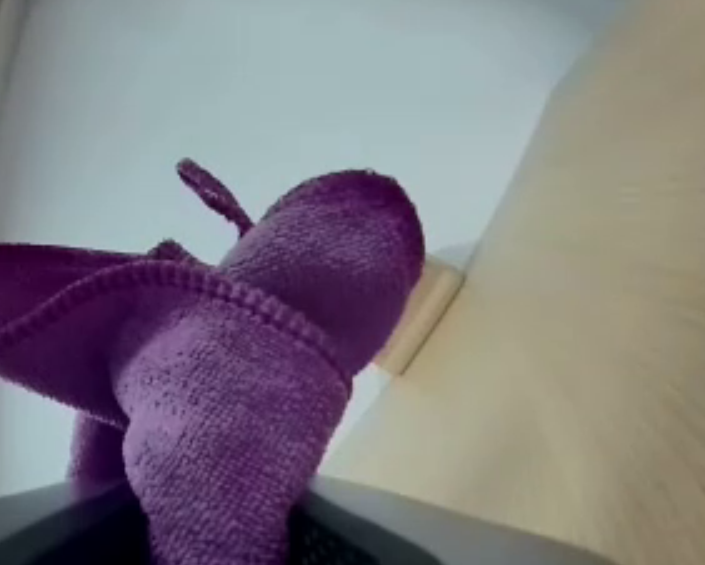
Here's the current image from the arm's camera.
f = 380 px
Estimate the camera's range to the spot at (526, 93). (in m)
Around 0.737 m.
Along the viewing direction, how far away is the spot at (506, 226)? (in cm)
61.4 cm or so.
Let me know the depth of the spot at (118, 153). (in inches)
That's 37.4 in.
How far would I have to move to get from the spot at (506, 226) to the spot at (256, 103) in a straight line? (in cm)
Best guess: 62.2 cm.
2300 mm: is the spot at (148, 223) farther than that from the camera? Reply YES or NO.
NO.
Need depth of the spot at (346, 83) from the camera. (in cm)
That's 80.6 cm.
